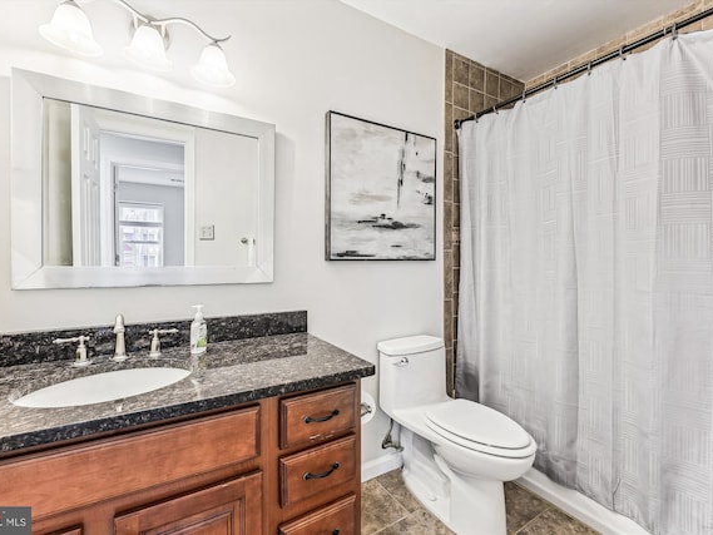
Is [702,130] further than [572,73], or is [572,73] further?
[572,73]

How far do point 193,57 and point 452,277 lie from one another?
174 cm

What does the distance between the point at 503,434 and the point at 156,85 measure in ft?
6.51

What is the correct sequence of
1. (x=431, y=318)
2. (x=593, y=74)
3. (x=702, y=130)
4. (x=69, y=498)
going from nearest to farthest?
(x=69, y=498), (x=702, y=130), (x=593, y=74), (x=431, y=318)

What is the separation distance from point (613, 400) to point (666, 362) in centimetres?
26

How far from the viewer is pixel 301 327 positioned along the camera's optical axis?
158 cm

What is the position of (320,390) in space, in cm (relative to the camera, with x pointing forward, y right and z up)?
(102, -11, -37)

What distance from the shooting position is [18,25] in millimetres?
1083

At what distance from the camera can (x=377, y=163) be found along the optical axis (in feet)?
5.96

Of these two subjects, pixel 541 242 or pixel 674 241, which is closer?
pixel 674 241

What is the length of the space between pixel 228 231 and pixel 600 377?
173 centimetres

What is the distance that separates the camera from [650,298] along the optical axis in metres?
1.38

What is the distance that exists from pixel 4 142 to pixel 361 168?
135 centimetres

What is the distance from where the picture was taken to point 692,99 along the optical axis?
131 centimetres

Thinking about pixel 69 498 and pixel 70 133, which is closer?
pixel 69 498

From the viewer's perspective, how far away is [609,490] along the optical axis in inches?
59.1

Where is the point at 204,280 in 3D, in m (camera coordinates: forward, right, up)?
(1.37, -0.62, -0.05)

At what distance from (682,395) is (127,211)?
2.18 meters

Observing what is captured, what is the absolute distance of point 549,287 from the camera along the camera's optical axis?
1746 millimetres

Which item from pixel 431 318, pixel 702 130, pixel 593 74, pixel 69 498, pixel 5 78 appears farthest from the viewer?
pixel 431 318

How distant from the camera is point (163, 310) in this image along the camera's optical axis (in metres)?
1.31

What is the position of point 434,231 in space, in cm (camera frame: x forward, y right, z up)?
(203, 45, 21)

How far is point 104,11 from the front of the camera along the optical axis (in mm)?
1195
